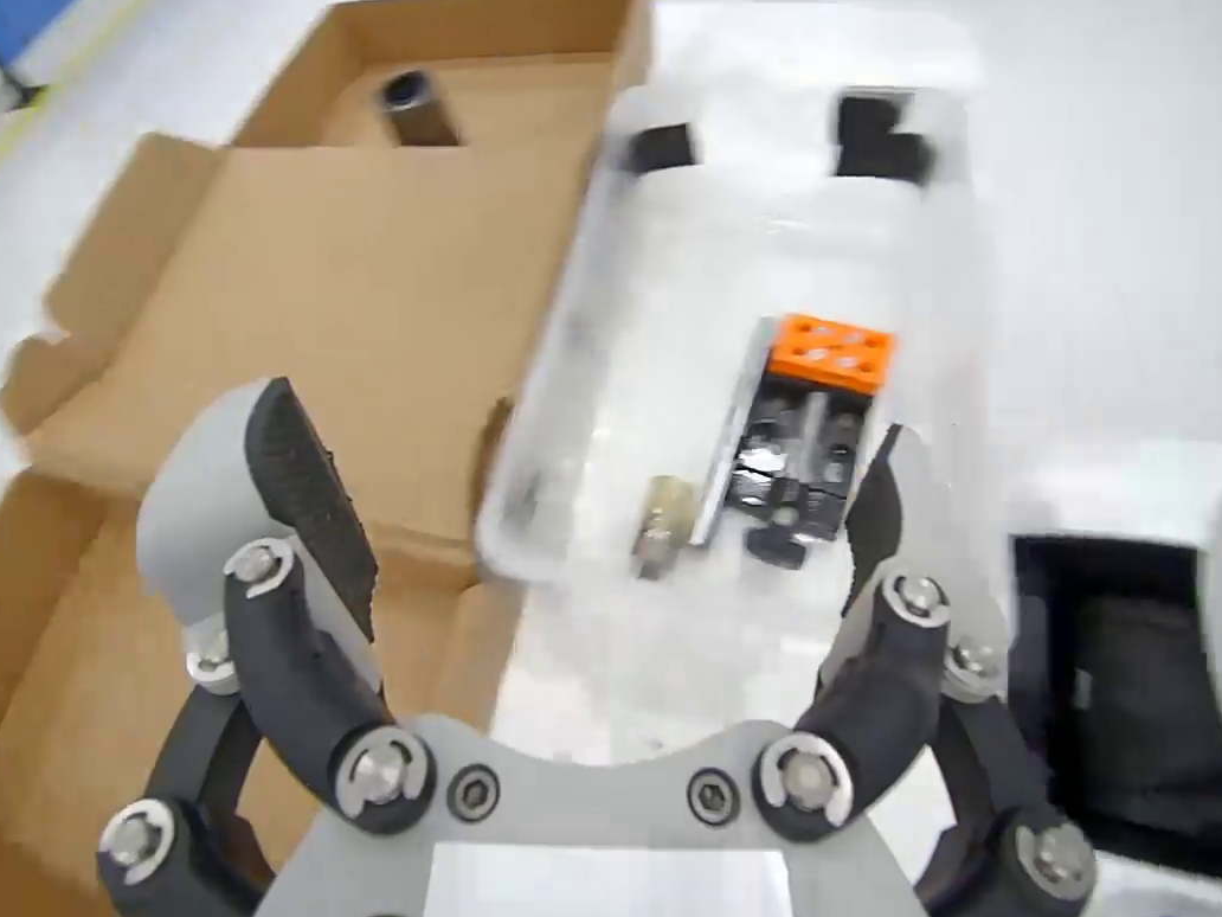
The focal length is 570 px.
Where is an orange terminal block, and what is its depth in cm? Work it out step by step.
Position in the image: (817, 350)
Opposite edges: (774, 340), (887, 367)
Span in pixels = √((887 − 774)² + (367 − 340)²) = 116 px
Real span ≈ 5.8 cm
Depth = focal length × real span ÷ span in pixels = 570 × 5.8 ÷ 116 = 28.5 cm
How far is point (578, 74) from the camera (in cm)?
52.0
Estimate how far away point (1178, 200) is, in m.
1.122
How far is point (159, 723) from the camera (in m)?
0.311
